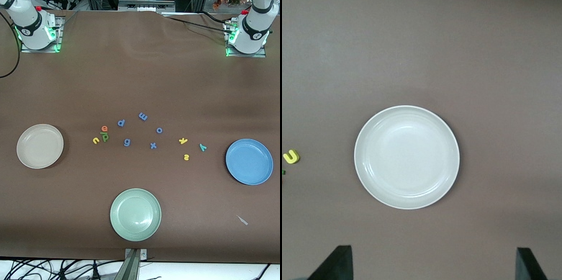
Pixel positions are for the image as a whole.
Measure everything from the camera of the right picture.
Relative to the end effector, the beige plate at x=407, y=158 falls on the left.
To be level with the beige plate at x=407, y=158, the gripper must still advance 38 centimeters.
